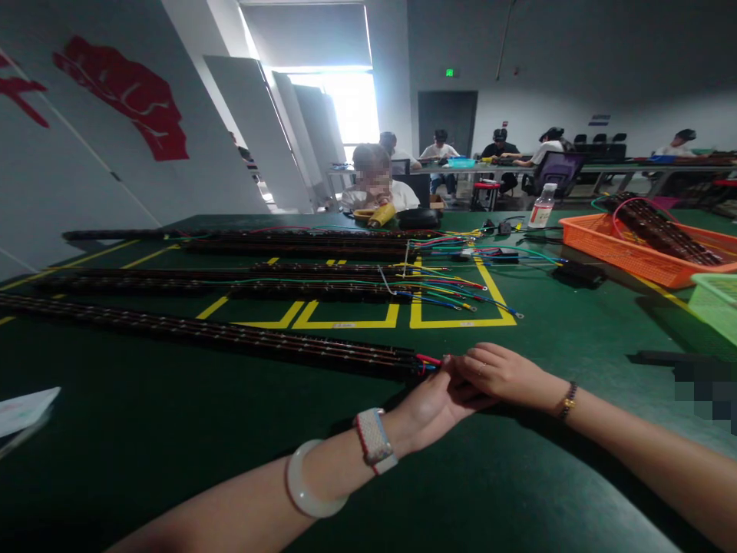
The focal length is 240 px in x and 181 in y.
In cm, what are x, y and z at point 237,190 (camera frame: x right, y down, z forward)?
(-76.6, -69.6, 169.1)

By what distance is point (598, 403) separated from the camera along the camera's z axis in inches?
8.48

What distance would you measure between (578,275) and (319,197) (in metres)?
3.657

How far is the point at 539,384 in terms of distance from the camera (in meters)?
0.236

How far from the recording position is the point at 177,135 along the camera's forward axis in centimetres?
142.0

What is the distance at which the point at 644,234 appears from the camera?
0.533m

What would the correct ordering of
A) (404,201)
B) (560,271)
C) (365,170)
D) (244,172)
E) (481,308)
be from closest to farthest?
(481,308) → (560,271) → (365,170) → (404,201) → (244,172)

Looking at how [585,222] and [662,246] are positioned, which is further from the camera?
[585,222]

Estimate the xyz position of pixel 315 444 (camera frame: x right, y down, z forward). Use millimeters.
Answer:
(-51, 225, 262)

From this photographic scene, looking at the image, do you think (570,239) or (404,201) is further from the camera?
(404,201)

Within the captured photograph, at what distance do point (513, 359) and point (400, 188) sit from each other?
1.307 meters

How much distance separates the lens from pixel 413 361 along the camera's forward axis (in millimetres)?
332

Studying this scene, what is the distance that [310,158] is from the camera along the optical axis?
3260 mm

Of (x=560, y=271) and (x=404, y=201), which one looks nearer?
(x=560, y=271)

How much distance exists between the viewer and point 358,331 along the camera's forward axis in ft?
1.486

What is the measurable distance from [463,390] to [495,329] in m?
0.170

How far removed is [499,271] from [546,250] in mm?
231

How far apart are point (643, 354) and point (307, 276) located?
65.4cm

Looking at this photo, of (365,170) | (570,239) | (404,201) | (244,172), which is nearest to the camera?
(570,239)

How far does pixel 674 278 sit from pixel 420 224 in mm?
693

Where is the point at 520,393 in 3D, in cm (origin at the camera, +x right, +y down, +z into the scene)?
(16.6, 17.2, 23.5)

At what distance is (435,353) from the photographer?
37.1 centimetres

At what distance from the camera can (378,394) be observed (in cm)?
34.2
